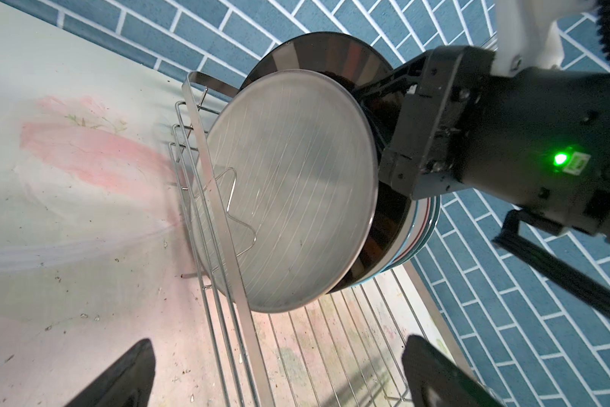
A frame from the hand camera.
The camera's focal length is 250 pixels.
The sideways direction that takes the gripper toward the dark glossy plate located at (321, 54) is right.
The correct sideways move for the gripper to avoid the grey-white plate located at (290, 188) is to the left.
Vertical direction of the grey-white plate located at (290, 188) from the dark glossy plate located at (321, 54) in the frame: down
